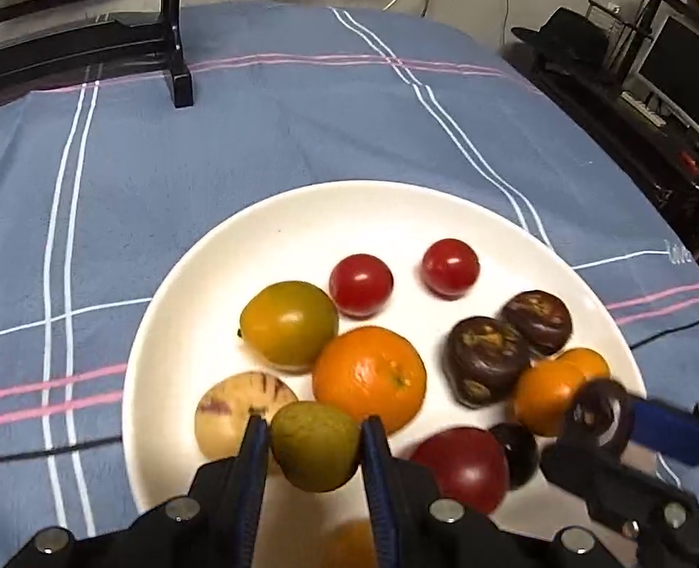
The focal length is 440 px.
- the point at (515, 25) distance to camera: 1113 millimetres
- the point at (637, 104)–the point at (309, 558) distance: 1218 millimetres
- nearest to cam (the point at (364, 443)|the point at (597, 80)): the point at (364, 443)
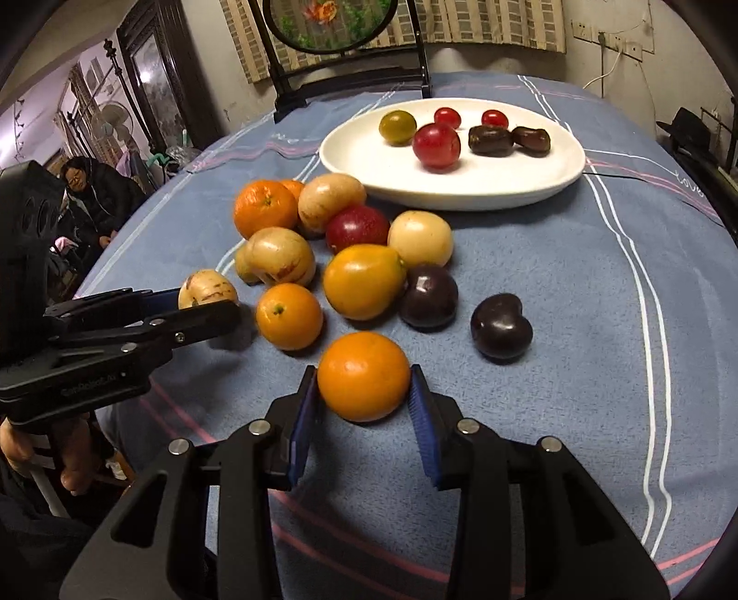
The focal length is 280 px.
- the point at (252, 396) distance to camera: 135 millimetres
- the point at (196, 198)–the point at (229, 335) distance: 293 millimetres
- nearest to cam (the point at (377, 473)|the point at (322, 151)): the point at (377, 473)
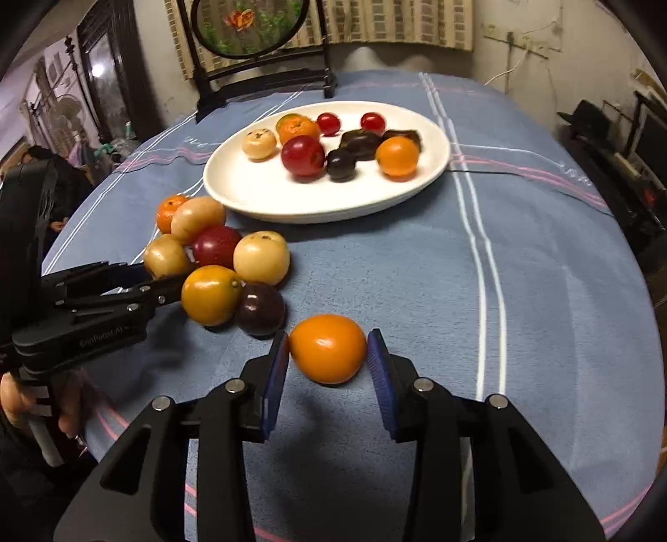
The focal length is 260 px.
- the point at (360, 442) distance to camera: 106 millimetres
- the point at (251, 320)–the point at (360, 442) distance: 89 millimetres
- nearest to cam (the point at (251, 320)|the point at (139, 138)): the point at (251, 320)
